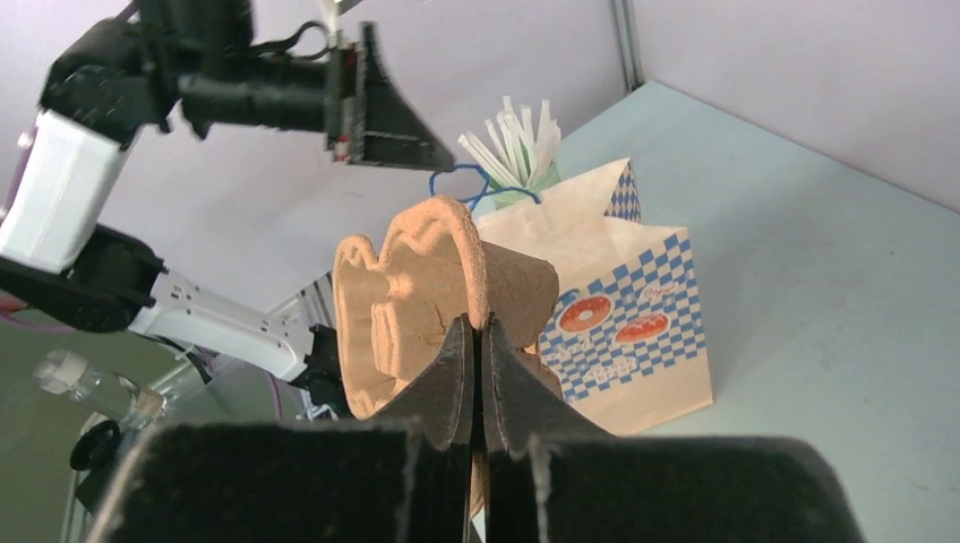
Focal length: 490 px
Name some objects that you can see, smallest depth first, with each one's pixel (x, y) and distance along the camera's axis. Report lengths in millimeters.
- checkered paper bag: [624, 341], 450 mm
- white paper stick: [548, 146], 642 mm
- white paper stick: [545, 121], 678 mm
- white paper stick: [523, 146], 736 mm
- clear plastic bottle: [112, 395], 819 mm

